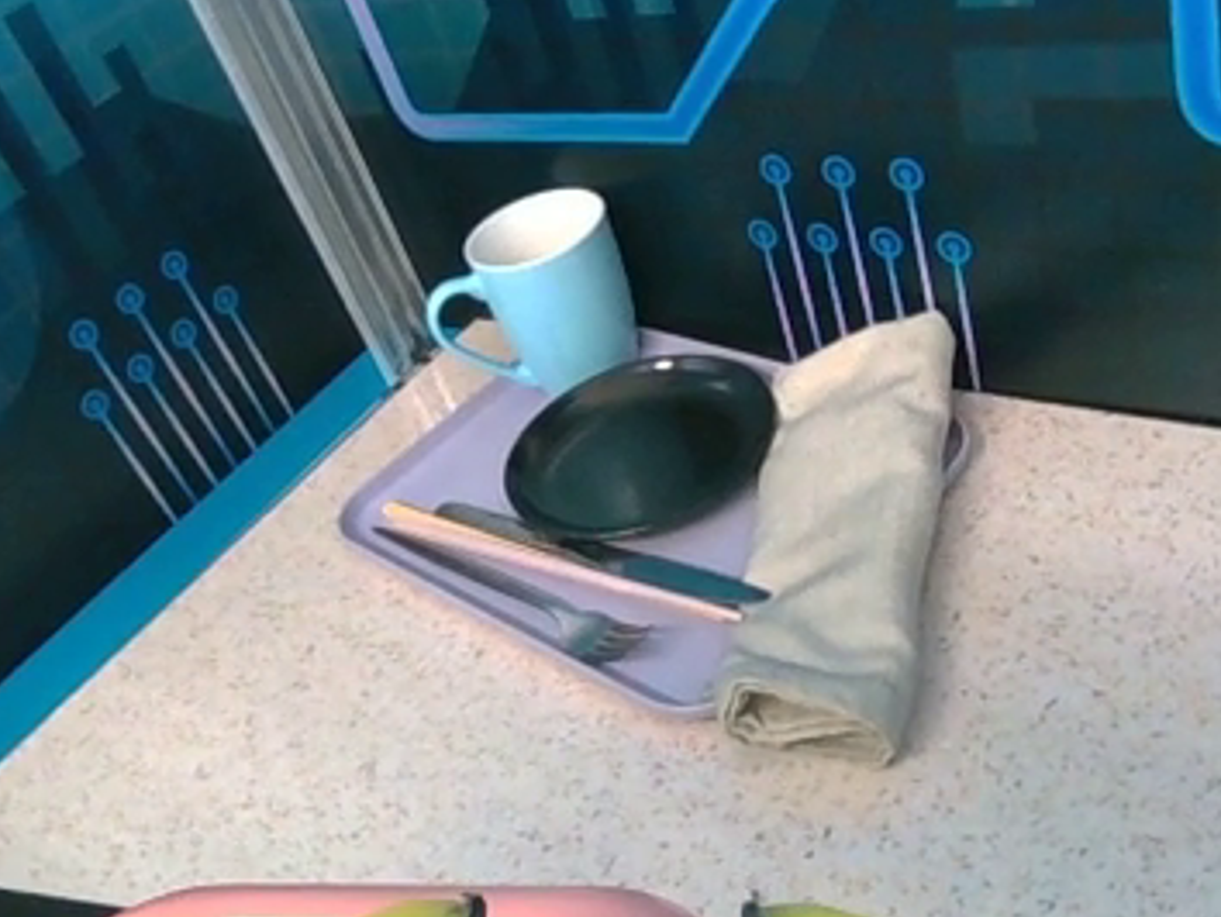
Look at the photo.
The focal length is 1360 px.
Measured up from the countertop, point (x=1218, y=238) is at 0.098 metres.
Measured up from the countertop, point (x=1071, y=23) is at 0.196 metres.
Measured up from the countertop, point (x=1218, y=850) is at 0.000 metres.
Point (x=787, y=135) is 0.145 metres above the countertop.
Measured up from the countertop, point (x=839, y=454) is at 0.033 metres.
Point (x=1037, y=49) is 0.186 metres above the countertop.
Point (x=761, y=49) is 0.190 metres above the countertop.
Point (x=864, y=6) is 0.209 metres above the countertop.
